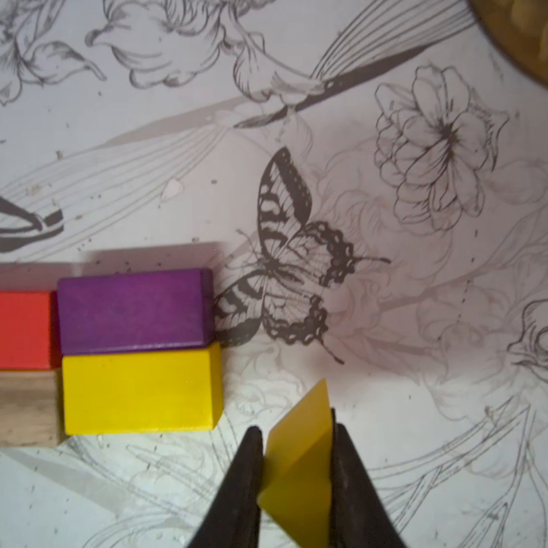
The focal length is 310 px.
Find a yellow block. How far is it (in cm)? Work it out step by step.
Location: (142, 391)
Edge pixels: (141, 352), (144, 431)
Apparent size = sqrt((144 - 141)^2 + (431 - 352)^2) = 79 px
Actual size ≈ 3.0 cm
Distance = focal length * actual size / apparent size = 310 * 3.0 / 79 = 11.8 cm
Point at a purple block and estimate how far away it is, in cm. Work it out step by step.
Location: (148, 311)
Edge pixels: (134, 274), (138, 350)
Apparent size = sqrt((138 - 134)^2 + (350 - 274)^2) = 76 px
Actual size ≈ 2.8 cm
Distance = focal length * actual size / apparent size = 310 * 2.8 / 76 = 11.4 cm
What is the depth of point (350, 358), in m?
0.14
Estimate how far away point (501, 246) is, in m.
0.13
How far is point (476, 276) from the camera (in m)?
0.13
